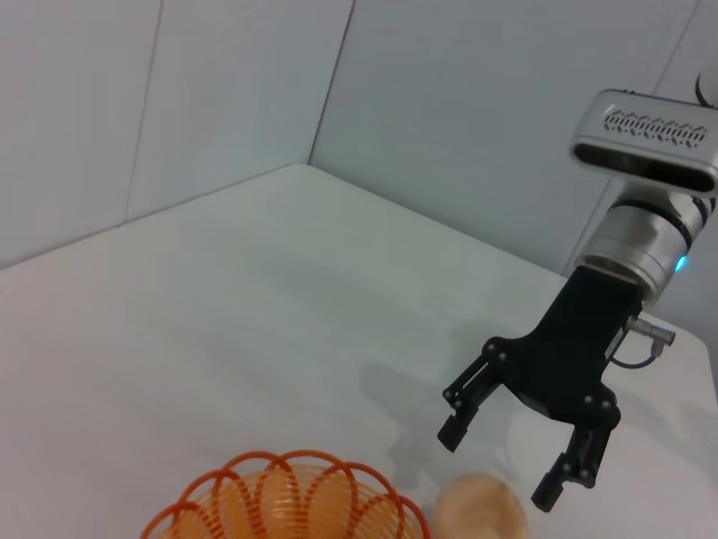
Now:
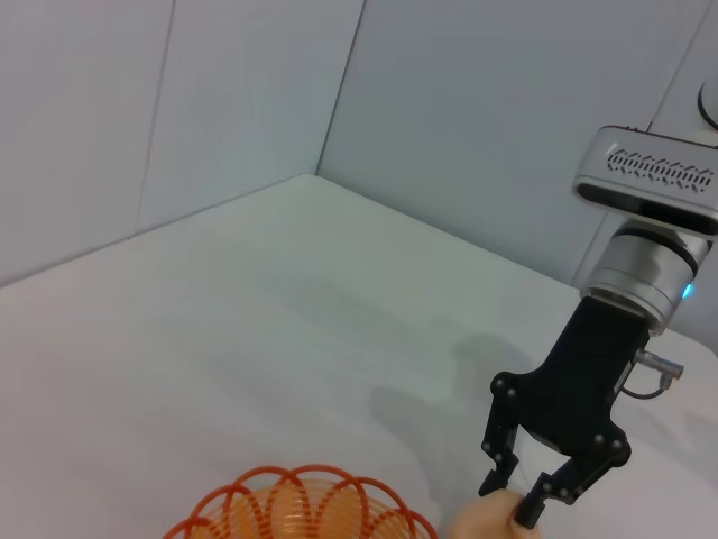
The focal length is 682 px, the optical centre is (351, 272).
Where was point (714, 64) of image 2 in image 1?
[705, 53]
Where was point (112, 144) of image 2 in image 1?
[101, 130]
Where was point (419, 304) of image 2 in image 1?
[410, 293]
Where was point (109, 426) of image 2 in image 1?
[98, 412]
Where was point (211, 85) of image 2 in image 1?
[201, 72]
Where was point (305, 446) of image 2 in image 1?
[295, 433]
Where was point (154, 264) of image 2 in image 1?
[144, 252]
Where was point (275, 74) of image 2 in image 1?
[266, 62]
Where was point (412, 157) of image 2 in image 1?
[404, 147]
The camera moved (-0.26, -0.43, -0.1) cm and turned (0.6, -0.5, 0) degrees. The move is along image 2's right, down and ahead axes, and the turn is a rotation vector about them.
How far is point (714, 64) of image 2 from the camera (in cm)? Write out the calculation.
Match in image 1: (705, 53)
Lens distortion: small
With the camera's turn undone = (705, 53) rotated by (-0.6, 0.5, 0) degrees = (711, 60)
Disparity in y = 60 − 64 = -4 px, too small to triangulate
Estimated depth ≈ 80.5 cm
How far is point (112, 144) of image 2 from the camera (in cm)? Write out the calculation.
Match in image 1: (101, 130)
Lens distortion: small
With the camera's turn undone = (101, 130) rotated by (-0.6, 0.5, 0) degrees = (108, 138)
Disparity in y = 138 − 144 = -6 px, too small to triangulate
Estimated depth ≈ 57.9 cm
